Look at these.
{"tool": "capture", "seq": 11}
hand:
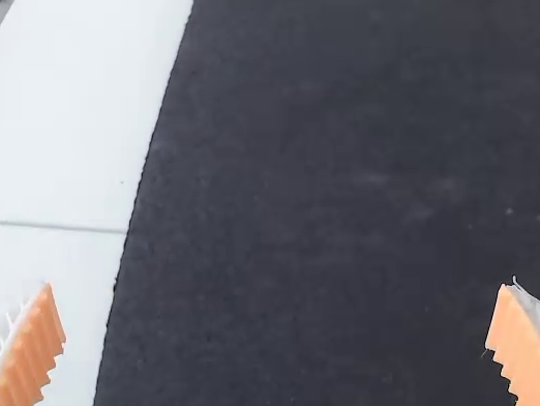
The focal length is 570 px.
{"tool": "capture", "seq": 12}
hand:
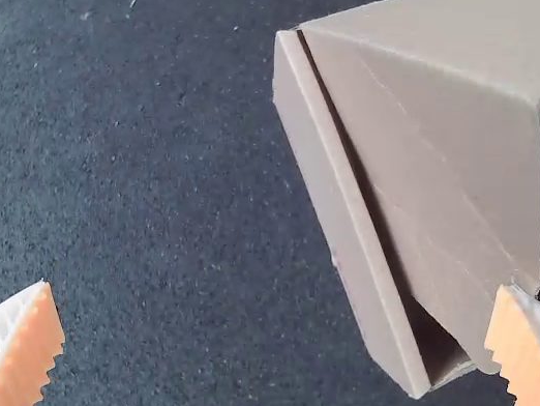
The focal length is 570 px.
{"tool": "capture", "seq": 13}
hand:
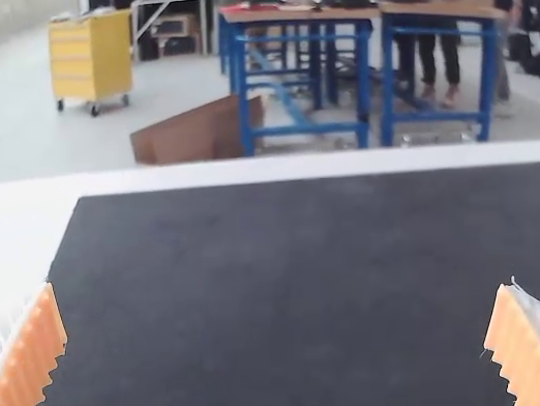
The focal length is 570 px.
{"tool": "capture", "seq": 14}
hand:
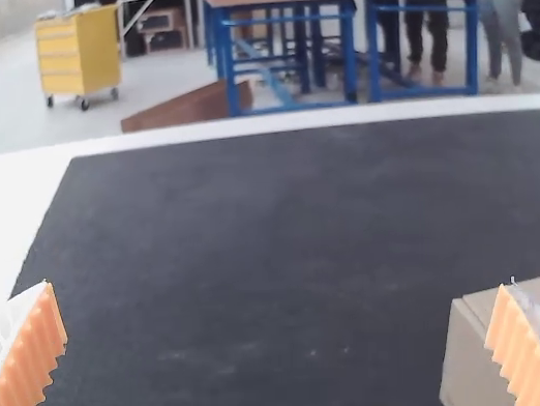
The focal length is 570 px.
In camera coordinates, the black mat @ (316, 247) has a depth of 59.3cm.
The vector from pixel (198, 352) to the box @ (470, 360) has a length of 22.0cm.
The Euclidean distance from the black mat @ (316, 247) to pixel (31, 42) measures 822.7cm.
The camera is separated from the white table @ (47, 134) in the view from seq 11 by 51.0cm.
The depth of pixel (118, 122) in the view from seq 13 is 421.0cm.
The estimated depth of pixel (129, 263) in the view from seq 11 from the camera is 41.4cm.
